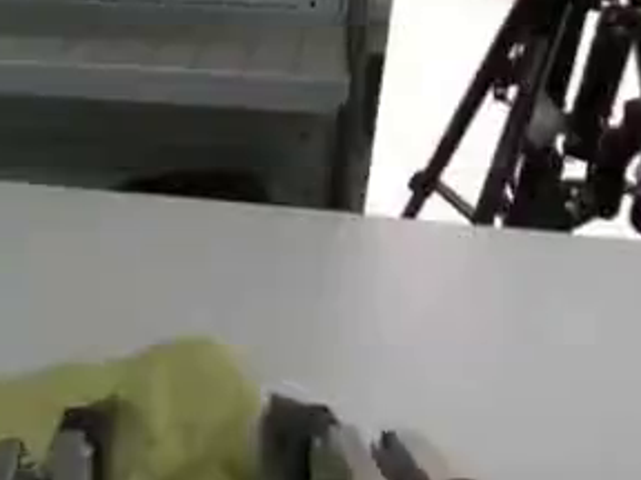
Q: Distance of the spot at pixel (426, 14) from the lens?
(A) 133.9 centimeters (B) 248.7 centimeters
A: A
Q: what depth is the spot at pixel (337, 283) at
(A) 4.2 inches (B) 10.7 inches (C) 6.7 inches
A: B
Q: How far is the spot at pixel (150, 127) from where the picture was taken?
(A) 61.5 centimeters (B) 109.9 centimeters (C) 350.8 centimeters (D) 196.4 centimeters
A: B
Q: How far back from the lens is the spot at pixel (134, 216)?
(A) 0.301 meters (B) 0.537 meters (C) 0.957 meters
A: A
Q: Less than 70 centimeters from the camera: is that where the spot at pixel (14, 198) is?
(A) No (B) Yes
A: B
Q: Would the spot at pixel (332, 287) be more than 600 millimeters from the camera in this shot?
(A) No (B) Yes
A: A
